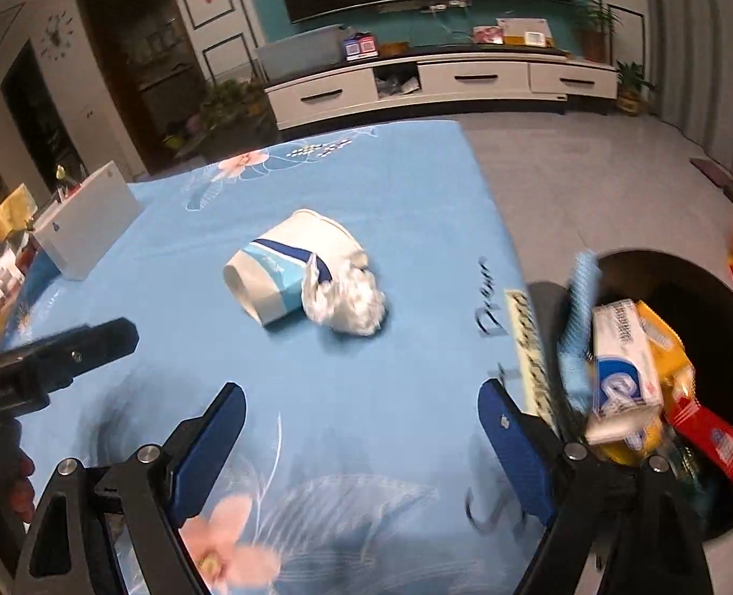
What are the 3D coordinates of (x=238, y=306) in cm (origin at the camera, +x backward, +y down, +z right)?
(-25.4, 0.7, -10.4)

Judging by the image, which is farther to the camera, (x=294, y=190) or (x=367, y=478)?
(x=294, y=190)

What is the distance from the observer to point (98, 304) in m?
0.32

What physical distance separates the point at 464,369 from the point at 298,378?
0.10 m

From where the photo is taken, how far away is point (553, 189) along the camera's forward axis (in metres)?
0.97

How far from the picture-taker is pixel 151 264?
1.120 ft

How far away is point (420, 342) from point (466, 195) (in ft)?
0.54

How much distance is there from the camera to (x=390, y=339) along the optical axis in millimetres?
202

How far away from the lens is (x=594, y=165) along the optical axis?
1.03m

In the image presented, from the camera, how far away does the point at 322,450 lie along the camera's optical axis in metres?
0.16

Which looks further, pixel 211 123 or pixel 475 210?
pixel 211 123

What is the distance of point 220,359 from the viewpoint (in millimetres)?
221

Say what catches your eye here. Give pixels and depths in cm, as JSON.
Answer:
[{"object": "cup", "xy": [284, 276], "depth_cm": 21.1}, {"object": "wrap", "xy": [348, 302], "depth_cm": 19.5}]

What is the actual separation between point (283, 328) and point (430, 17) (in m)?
2.02

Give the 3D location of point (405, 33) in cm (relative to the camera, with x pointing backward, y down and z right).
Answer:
(-144.1, -152.7, 22.9)

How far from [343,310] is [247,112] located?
202.4cm

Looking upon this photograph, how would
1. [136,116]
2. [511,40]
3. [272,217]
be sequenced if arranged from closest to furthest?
[272,217]
[511,40]
[136,116]

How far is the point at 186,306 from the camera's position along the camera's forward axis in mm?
271
